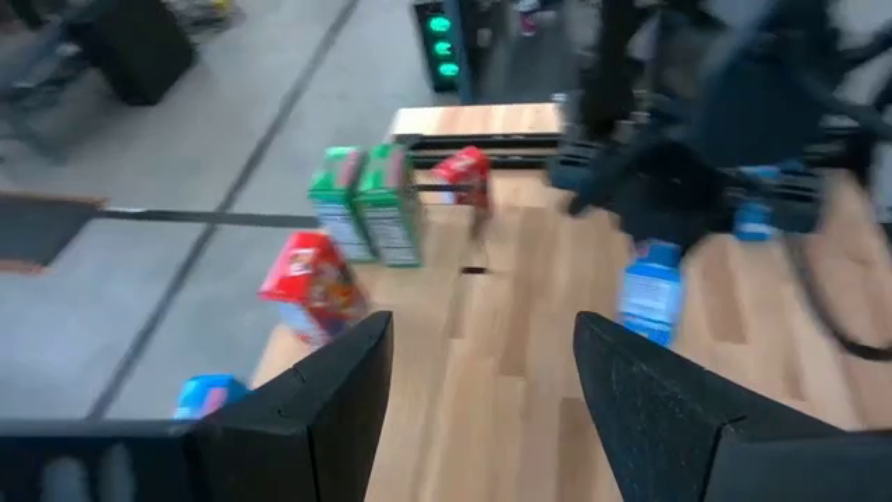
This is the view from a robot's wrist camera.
Left or right: where is the red cardboard cereal box at x=311, y=286 relative to the jaws?

Left.

What's the horizontal offset of the green cereal box at x=392, y=209 from the tool tip in this view, in cm?

Left: 6.7 cm.

By how much should the gripper move forward to bring its tips level with the green cereal box at x=392, y=209, in cm?

33.5 cm.

How far must I push the gripper forward so the fingertips line up with the red cardboard cereal box at x=311, y=286, in cm?

26.3 cm.

